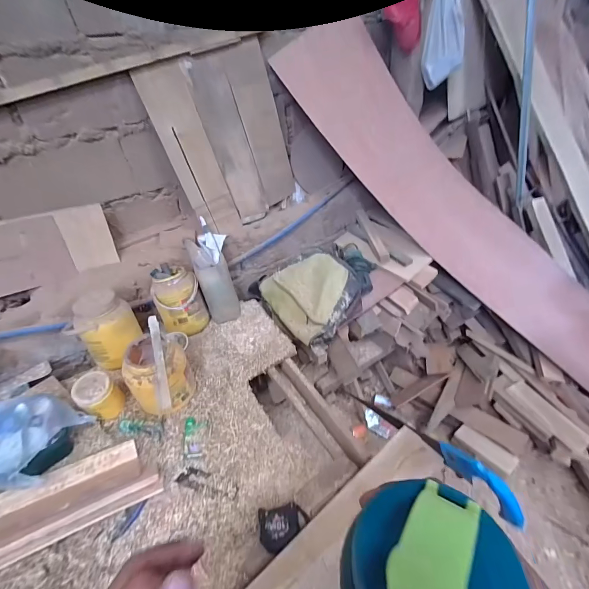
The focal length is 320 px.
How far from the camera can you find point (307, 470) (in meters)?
0.81

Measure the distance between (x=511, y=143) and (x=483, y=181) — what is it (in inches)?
12.63

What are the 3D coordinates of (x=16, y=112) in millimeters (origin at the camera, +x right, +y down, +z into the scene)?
(-758, -496, 875)

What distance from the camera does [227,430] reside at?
882 millimetres

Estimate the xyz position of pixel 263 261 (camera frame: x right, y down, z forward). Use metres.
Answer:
(-0.141, -0.147, 1.454)

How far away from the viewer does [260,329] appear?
3.831 feet

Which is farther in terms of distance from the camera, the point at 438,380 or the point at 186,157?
the point at 438,380

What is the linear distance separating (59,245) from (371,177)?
1.28 m

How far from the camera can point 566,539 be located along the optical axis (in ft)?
3.85

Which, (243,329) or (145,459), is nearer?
(145,459)

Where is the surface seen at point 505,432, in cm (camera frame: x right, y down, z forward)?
(86.4, 56.4, 131.5)

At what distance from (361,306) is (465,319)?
68.8 cm

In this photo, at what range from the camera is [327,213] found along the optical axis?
1.55 meters

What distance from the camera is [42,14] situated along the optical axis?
831 mm

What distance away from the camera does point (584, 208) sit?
170.5cm

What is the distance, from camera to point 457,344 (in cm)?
168.9

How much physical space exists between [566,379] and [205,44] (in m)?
1.92

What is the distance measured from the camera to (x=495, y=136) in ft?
6.23

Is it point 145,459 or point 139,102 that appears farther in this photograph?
point 139,102

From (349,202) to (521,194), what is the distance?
88.9 centimetres

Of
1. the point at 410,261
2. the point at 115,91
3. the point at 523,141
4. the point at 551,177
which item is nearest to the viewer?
the point at 115,91

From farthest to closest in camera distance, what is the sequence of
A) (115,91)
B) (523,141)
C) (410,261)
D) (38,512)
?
(523,141)
(410,261)
(115,91)
(38,512)

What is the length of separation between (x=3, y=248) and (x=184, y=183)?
584 millimetres
